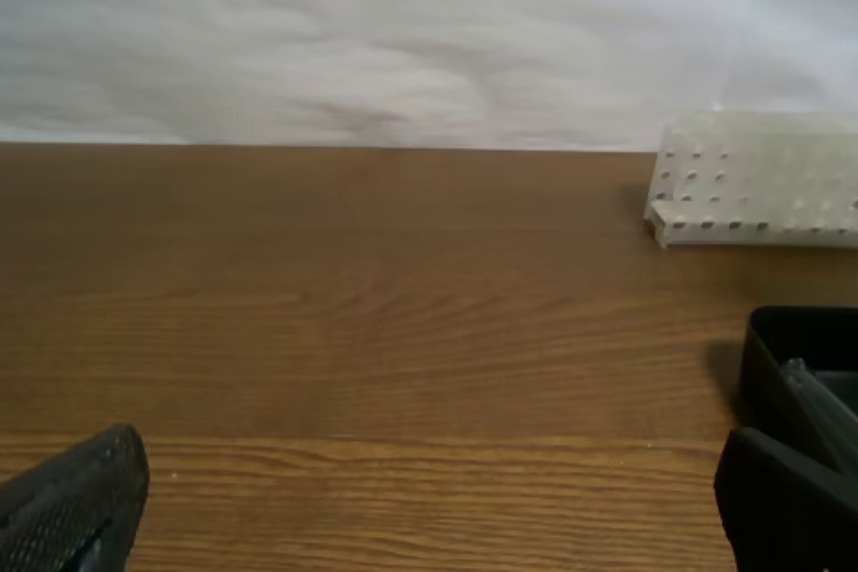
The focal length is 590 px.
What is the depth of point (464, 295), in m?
0.412
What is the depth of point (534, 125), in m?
0.616
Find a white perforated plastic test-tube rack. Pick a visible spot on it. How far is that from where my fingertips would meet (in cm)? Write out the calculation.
Where the fingertips would meet: at (429, 464), depth ≈ 9.6 cm
White perforated plastic test-tube rack: at (795, 180), depth ≈ 44.0 cm
Ahead = object depth − fingertip depth = 44.0 − 9.6 = 34.4 cm
Right of the fingertips ≈ 27.8 cm
Down from the fingertips ≈ -8.7 cm
Distance = √(ahead² + right² + down²) = √(34.4² + 27.8² + (-8.7)²) = 45.1 cm
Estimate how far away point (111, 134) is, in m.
0.632
